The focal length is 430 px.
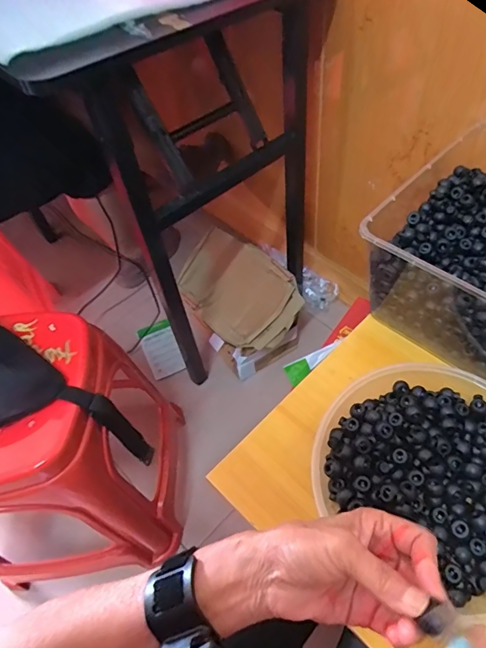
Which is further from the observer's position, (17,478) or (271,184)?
(271,184)

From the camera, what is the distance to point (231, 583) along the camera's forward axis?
277mm

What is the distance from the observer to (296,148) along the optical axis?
830 millimetres

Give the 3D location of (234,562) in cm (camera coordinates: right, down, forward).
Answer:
(-0.4, 15.3, 28.1)

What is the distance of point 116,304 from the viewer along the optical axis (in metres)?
1.215

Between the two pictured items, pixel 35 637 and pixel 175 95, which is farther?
pixel 175 95

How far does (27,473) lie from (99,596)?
28.7cm

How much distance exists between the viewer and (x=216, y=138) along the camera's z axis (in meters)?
1.165

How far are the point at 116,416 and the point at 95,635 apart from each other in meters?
0.372

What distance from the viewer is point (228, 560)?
284mm

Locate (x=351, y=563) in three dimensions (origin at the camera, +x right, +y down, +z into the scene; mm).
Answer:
(65, 140, 249)

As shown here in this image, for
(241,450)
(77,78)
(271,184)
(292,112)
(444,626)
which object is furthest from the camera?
(271,184)

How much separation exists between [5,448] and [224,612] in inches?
15.66

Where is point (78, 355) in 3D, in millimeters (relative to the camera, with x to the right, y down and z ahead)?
(-227, 44, 636)

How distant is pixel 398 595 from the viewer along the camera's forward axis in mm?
236

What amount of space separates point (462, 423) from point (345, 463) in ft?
0.411

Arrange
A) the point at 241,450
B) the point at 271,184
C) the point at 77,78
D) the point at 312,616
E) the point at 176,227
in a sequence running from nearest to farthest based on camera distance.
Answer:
the point at 312,616 < the point at 241,450 < the point at 77,78 < the point at 271,184 < the point at 176,227

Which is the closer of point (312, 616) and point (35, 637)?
point (312, 616)

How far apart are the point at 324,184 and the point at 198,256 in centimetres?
35.0

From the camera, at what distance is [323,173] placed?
3.141 feet

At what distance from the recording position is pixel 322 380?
48.9cm

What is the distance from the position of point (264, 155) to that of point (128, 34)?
0.290 meters

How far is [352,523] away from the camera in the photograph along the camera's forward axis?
0.281 meters
